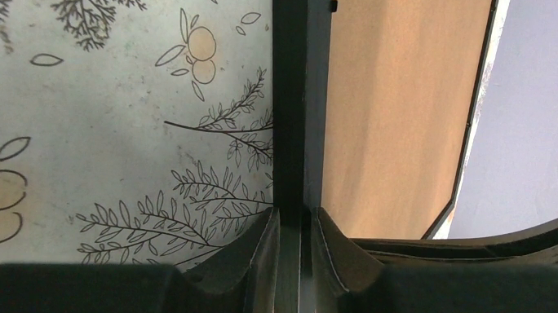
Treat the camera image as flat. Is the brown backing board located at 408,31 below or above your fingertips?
The brown backing board located at 408,31 appears above the fingertips in the camera image.
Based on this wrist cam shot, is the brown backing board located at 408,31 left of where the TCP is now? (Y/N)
N
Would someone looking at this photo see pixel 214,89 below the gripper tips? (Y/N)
N.
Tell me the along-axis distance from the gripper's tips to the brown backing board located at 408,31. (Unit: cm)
That'd be 10.8 cm.
